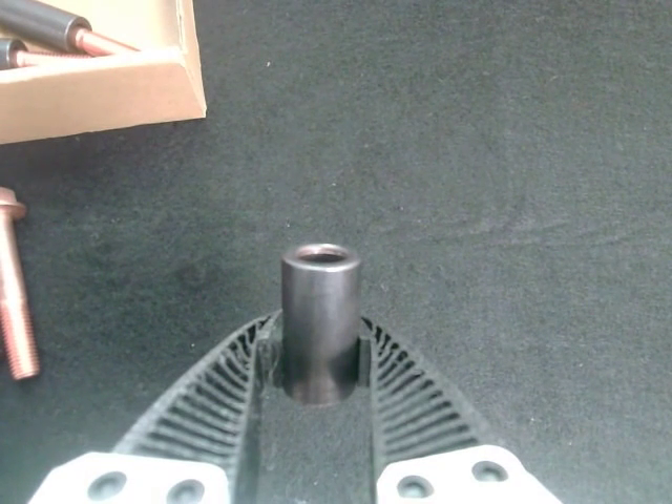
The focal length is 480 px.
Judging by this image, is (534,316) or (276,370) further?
(534,316)

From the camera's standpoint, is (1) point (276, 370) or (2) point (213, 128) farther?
(2) point (213, 128)

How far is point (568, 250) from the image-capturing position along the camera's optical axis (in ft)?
0.704

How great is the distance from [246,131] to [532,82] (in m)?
0.145

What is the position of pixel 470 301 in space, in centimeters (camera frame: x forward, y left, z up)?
(20.5, -6.0, -2.5)

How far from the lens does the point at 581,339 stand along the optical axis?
0.202 meters

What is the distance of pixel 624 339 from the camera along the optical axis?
0.203 meters

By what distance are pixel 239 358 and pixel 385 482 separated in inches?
1.85

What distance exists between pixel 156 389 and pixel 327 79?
161 millimetres

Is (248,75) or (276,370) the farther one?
(248,75)

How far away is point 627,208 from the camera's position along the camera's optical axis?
222 millimetres

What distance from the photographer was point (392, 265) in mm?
208

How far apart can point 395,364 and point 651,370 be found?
153 millimetres

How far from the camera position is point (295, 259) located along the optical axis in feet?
0.375

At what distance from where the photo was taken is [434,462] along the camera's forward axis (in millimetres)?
77

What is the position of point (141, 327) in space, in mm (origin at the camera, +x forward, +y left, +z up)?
(196, 78, -34)

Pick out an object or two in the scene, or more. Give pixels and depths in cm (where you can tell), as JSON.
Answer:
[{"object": "dark sleeve", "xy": [320, 315], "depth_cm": 11.3}, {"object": "bolt", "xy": [14, 284]}]

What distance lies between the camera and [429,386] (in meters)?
0.099
